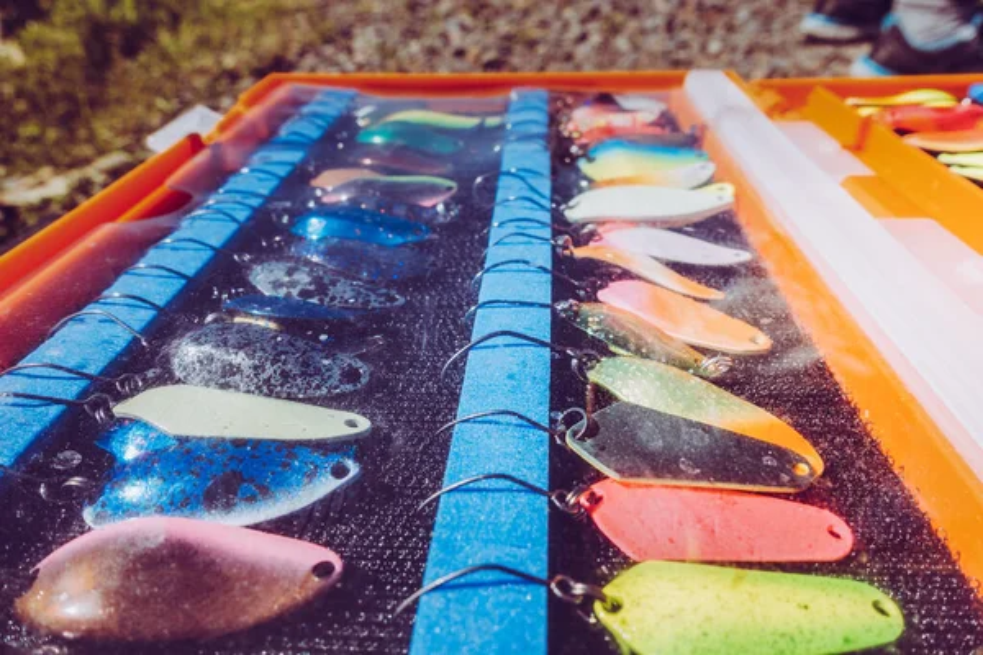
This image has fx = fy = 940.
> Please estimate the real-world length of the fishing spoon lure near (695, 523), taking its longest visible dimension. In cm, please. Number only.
5
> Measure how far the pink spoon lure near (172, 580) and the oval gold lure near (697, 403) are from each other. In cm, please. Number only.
7
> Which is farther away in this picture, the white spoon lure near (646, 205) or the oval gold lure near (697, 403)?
white spoon lure
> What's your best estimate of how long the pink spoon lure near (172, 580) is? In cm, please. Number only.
4
